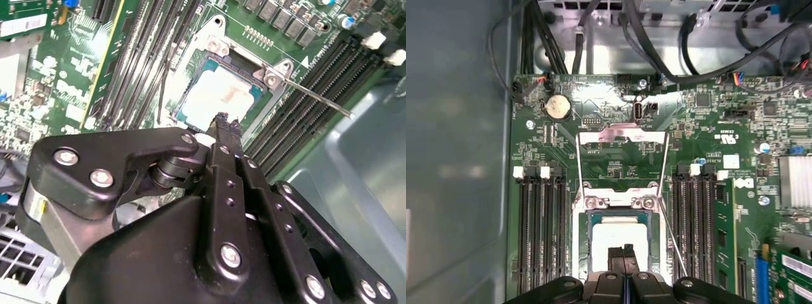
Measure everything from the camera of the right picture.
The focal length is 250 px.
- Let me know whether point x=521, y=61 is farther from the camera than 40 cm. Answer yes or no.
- No.
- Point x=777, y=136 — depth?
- Point x=777, y=136 sits about 21.3 cm away.
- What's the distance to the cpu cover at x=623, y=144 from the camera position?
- The camera is 21.1 cm from the cpu cover at x=623, y=144.
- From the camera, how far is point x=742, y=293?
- Point x=742, y=293 sits about 19.6 cm away.
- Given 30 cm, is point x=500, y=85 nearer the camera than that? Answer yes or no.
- Yes.
